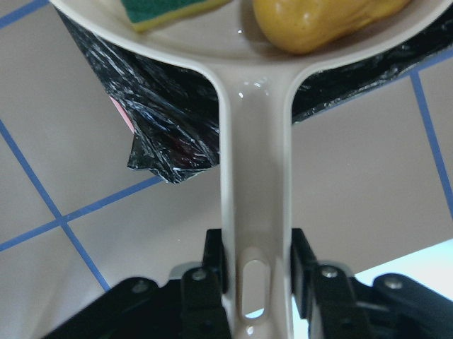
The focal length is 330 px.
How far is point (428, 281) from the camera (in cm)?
46.2
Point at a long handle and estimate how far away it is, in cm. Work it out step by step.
Position in the image: (253, 97)
Endpoints: (221, 203), (290, 203)
Size in pixels = 290 - 221 = 69 px
Actual size ≈ 2.9 cm
Distance from the camera = focal length × actual size / size in pixels = 330 × 2.9 / 69 = 13.9 cm
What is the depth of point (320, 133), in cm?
40.5
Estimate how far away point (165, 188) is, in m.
0.422
